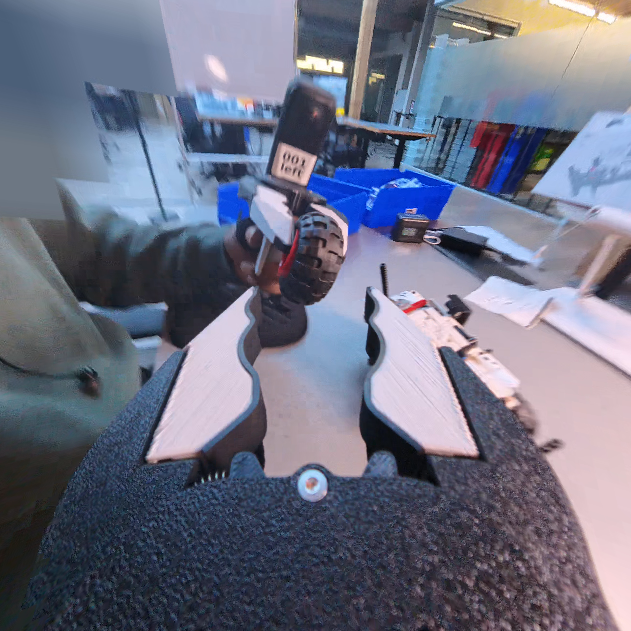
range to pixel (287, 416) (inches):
10.8
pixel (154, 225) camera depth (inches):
13.5
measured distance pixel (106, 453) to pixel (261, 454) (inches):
7.9
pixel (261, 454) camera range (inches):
9.4
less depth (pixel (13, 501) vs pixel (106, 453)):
pixel (106, 453)
